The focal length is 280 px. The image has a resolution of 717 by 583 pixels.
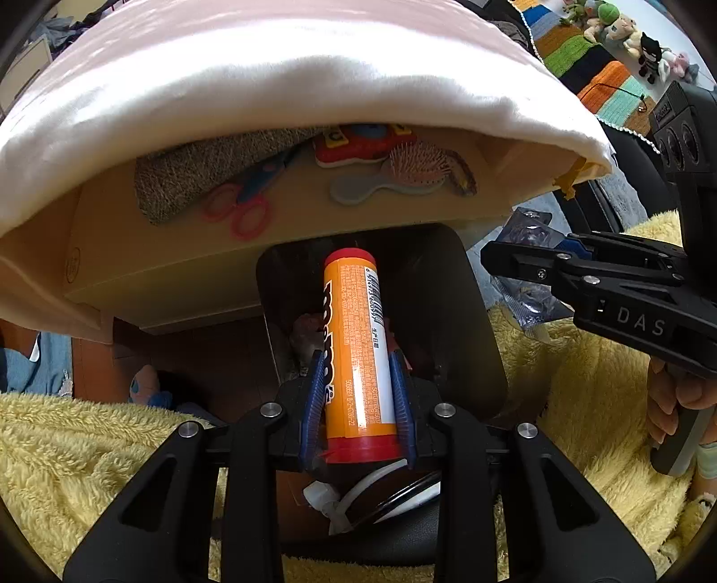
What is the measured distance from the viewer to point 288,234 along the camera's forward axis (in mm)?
214

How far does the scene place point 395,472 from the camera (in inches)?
12.50

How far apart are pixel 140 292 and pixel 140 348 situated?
21.5 cm

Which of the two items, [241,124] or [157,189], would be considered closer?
[241,124]

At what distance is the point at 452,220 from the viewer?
26.3 cm

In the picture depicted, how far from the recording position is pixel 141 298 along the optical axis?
22.4cm

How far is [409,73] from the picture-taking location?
8.5 centimetres

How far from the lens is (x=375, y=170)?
0.804 feet

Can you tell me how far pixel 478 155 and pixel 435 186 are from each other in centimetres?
11.3

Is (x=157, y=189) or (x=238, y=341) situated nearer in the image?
(x=157, y=189)

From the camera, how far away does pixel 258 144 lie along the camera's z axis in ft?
0.589

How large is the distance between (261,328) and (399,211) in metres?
0.280

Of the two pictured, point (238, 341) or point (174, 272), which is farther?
point (238, 341)

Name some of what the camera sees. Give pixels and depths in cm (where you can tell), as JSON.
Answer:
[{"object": "yellow fluffy rug", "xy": [90, 449]}, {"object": "open black trash bin", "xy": [475, 323], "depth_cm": 23.9}, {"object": "pink sheet", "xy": [269, 67], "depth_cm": 7.0}, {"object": "hairbrush", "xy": [412, 171], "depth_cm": 24.9}, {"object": "pack", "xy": [529, 233], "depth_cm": 12.2}]

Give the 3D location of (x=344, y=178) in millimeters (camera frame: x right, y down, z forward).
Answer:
(-13, -100, 236)

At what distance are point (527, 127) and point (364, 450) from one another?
171mm

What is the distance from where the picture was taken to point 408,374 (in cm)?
9.9

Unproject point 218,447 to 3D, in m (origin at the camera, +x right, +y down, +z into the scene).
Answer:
(-0.042, 0.047, 0.065)
